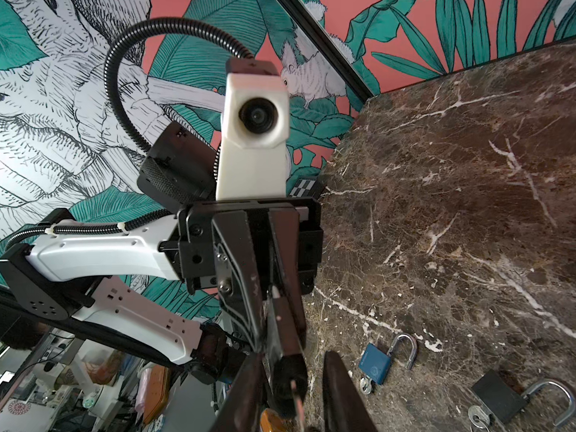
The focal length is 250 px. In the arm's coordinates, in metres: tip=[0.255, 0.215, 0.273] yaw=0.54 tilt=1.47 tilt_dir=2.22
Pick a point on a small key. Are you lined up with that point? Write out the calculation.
Small key: at (299, 404)
Where the gripper would land if it went straight down: (286, 364)
Offset right in the picture ≈ -0.005 m (as if seen from straight overhead; perspective puts the point's pixel right of the landing spot)
Offset up in the picture ≈ -0.008 m
Picture right, in the arm's axes = (cos(yaw), sin(yaw)) = (cos(0.54), sin(0.54)) = (0.858, 0.514)
Picture up, in the arm's axes = (-sin(yaw), cos(yaw)) = (-0.514, 0.858)
Move = offset right · picture right + offset up · picture up = -0.005 · (0.858, 0.514) + (-0.008) · (-0.514, 0.858) = (0.000, -0.009) m
Target = tip + move = (0.255, 0.215) + (0.000, -0.009) = (0.255, 0.206) m
Distance to move = √(0.000² + (-0.009)²) = 0.009 m
Lined up (within 0.02 m)? 0.009 < 0.02, so yes
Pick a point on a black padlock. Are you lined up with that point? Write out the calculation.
Black padlock: at (499, 400)
Where the gripper would land if it went straight down: (286, 364)
Offset right in the picture ≈ 0.020 m
Offset up in the picture ≈ 0.052 m (as if seen from straight overhead; perspective puts the point's pixel below the landing spot)
Picture right, in the arm's axes = (cos(yaw), sin(yaw)) = (cos(0.54), sin(0.54)) = (0.858, 0.514)
Picture up, in the arm's axes = (-sin(yaw), cos(yaw)) = (-0.514, 0.858)
Move = offset right · picture right + offset up · picture up = 0.020 · (0.858, 0.514) + 0.052 · (-0.514, 0.858) = (-0.010, 0.055) m
Target = tip + move = (0.255, 0.215) + (-0.010, 0.055) = (0.245, 0.270) m
Distance to move = √((-0.010)² + 0.055²) = 0.056 m
Lined up (within 0.02 m)? 0.056 ≥ 0.02, so no
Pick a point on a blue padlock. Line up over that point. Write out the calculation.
Blue padlock: at (375, 363)
Where the gripper would land if it went straight down: (286, 364)
Offset right in the picture ≈ -0.092 m (as if seen from straight overhead; perspective puts the point's pixel right of the landing spot)
Offset up in the picture ≈ 0.125 m
Picture right, in the arm's axes = (cos(yaw), sin(yaw)) = (cos(0.54), sin(0.54)) = (0.858, 0.514)
Picture up, in the arm's axes = (-sin(yaw), cos(yaw)) = (-0.514, 0.858)
Move = offset right · picture right + offset up · picture up = -0.092 · (0.858, 0.514) + 0.125 · (-0.514, 0.858) = (-0.143, 0.060) m
Target = tip + move = (0.255, 0.215) + (-0.143, 0.060) = (0.112, 0.275) m
Distance to move = √((-0.143)² + 0.060²) = 0.155 m
Lined up before the move (within 0.02 m)? 0.155 ≥ 0.02, so no
